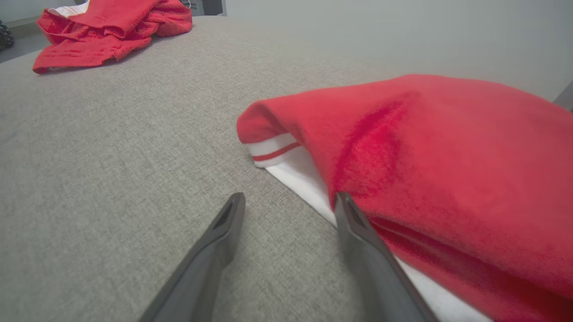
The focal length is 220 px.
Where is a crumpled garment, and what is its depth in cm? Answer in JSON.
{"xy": [112, 27], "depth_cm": 23.3}
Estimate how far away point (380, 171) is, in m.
0.097
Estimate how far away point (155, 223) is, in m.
0.102
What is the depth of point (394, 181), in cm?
9.4
